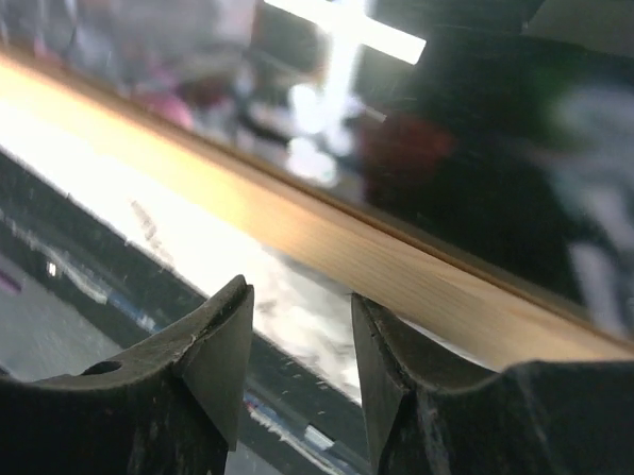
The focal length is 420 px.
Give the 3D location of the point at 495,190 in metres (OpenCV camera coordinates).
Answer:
(0.046, -0.012, 0.106)

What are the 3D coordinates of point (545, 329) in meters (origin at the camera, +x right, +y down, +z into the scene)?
(0.060, 0.024, 0.108)

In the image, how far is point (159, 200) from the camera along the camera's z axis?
184mm

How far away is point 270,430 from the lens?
0.254m

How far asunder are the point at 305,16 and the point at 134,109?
0.267 feet

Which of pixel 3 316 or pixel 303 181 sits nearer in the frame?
pixel 303 181

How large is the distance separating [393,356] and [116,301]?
23.3 cm

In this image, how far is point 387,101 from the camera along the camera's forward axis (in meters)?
0.108

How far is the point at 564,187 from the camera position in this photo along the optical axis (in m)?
0.097

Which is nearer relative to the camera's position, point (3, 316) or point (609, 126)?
point (609, 126)

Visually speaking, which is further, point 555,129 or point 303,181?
point 303,181

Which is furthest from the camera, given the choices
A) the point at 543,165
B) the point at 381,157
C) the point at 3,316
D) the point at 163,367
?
the point at 3,316

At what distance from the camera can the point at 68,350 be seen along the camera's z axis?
38.9 centimetres

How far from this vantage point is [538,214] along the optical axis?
0.341 ft

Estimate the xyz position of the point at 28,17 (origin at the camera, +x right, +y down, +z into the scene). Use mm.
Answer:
(-112, -86, 161)

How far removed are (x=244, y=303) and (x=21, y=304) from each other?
1.152 ft

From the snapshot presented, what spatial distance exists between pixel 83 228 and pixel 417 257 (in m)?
0.200

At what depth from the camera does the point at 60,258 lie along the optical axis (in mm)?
276

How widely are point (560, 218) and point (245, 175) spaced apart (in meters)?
0.091

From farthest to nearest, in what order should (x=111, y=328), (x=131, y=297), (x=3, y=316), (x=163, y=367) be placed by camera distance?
(x=3, y=316)
(x=111, y=328)
(x=131, y=297)
(x=163, y=367)

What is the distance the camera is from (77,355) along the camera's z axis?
385 mm

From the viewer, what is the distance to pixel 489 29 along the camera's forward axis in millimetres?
88

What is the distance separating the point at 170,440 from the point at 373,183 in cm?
8.4
